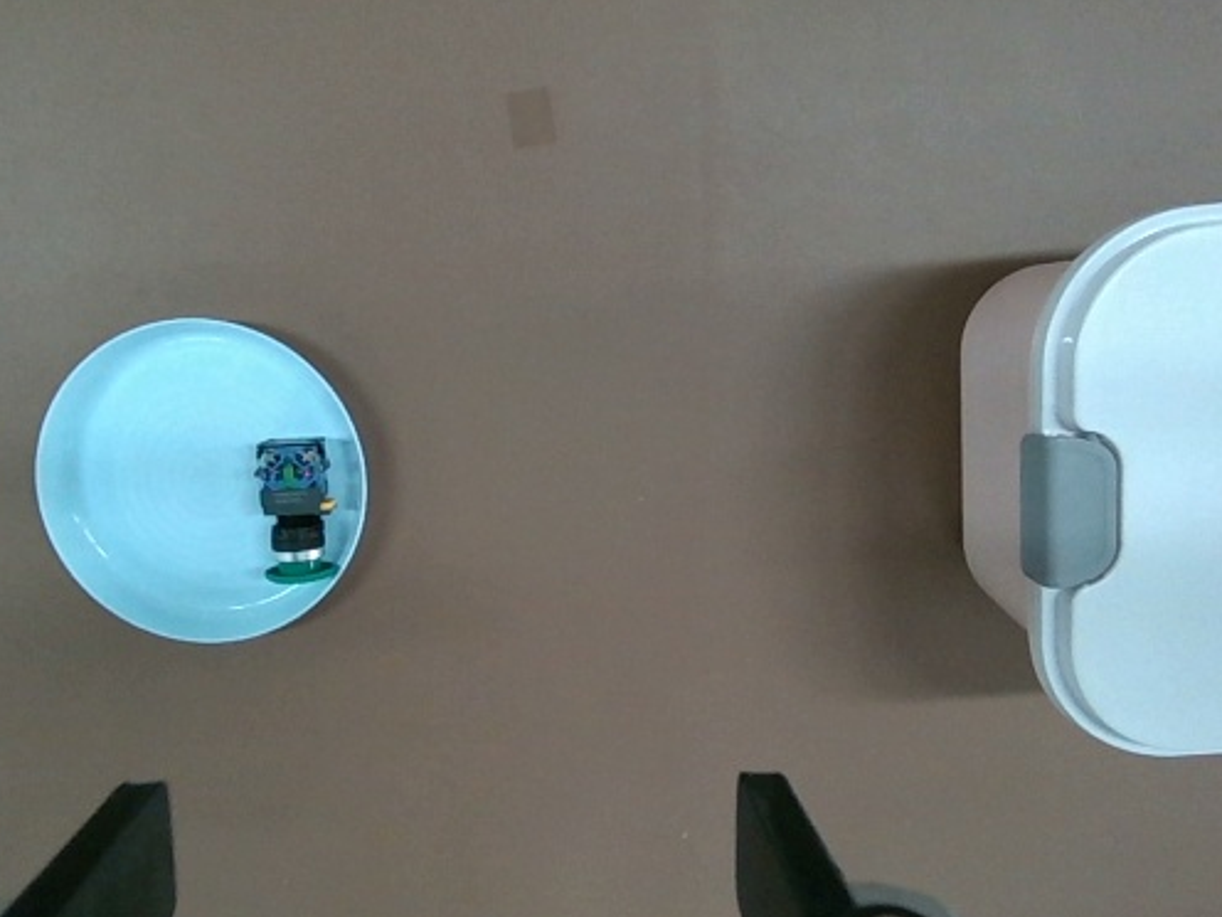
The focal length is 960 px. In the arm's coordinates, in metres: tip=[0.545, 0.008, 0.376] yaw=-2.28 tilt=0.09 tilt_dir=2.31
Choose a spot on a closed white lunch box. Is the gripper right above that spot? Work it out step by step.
Closed white lunch box: pixel (1181, 481)
Going straight down, the gripper lands at: (509, 423)
Gap right in the picture ~ 0.278 m
Gap up in the picture ~ -0.003 m
Picture right, in the arm's axes = (cos(yaw), sin(yaw)) = (cos(-2.28), sin(-2.28)) = (-0.651, -0.759)
Picture up, in the arm's axes = (-sin(yaw), cos(yaw)) = (0.759, -0.651)
Move = gap right * picture right + gap up * picture up = 0.278 * (-0.651, -0.759) + (-0.003) * (0.759, -0.651) = (-0.183, -0.209) m
Target = tip + move = (0.545, 0.008) + (-0.183, -0.209) = (0.362, -0.201) m
Distance to move = sqrt((-0.183)**2 + (-0.209)**2) = 0.278 m
Lined up (within 0.02 m)? 0.278 >= 0.02, so no
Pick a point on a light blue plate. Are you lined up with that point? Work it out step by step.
Light blue plate: pixel (146, 509)
Going straight down, the gripper lands at: (509, 423)
Gap right in the picture ~ -0.210 m
Gap up in the picture ~ -0.046 m
Picture right, in the arm's axes = (cos(yaw), sin(yaw)) = (cos(-2.28), sin(-2.28)) = (-0.651, -0.759)
Picture up, in the arm's axes = (-sin(yaw), cos(yaw)) = (0.759, -0.651)
Move = gap right * picture right + gap up * picture up = -0.210 * (-0.651, -0.759) + (-0.046) * (0.759, -0.651) = (0.102, 0.189) m
Target = tip + move = (0.545, 0.008) + (0.102, 0.189) = (0.647, 0.197) m
Distance to move = sqrt(0.102**2 + 0.189**2) = 0.215 m
Lined up (within 0.02 m)? 0.215 >= 0.02, so no
